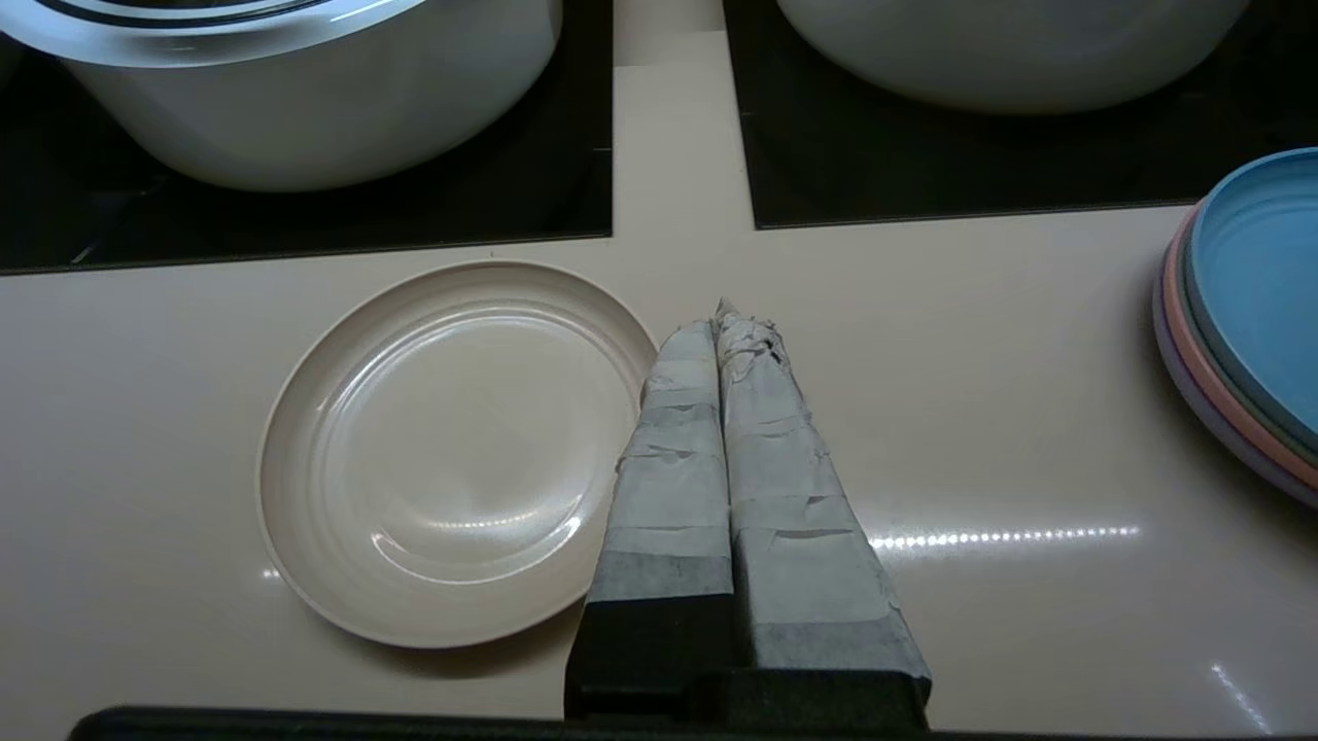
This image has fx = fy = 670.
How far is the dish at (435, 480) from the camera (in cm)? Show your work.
Actual size ≈ 19.9 cm
Edge pixels: (389, 644), (497, 262)
Size in pixels = √((497 − 389)² + (644 − 262)²) = 397 px
Depth = focal length × actual size / size in pixels = 670 × 19.9 / 397 = 33.6 cm
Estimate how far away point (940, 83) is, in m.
0.427
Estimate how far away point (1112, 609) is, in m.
0.285
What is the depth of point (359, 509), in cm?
31.7
